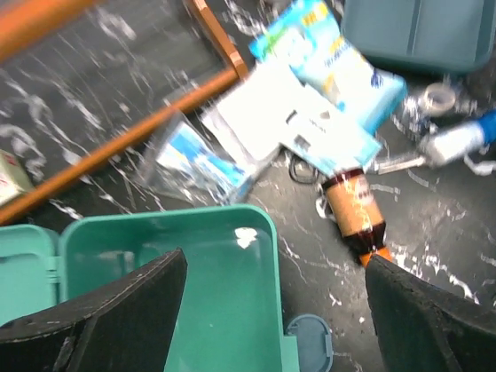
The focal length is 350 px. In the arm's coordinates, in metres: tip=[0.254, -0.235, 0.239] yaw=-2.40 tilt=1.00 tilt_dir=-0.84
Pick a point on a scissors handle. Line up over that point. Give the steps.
Scissors handle: at (303, 170)
Going straight down, the gripper lands at: (275, 260)
Offset right in the picture ~ 0.031 m
Offset up in the picture ~ 0.096 m
Picture right, in the arm's axes = (cos(yaw), sin(yaw)) = (cos(-2.40), sin(-2.40)) = (-0.737, -0.675)
Picture up, in the arm's axes = (-sin(yaw), cos(yaw)) = (0.675, -0.737)
Move = offset right * picture right + offset up * picture up = 0.031 * (-0.737, -0.675) + 0.096 * (0.675, -0.737) = (0.042, -0.092) m
Target = tip + move = (0.254, -0.235) + (0.042, -0.092) = (0.296, -0.327) m
Distance to move = sqrt(0.042**2 + (-0.092)**2) = 0.101 m
Lined up before moving (within 0.02 m)? 0.101 >= 0.02, so no
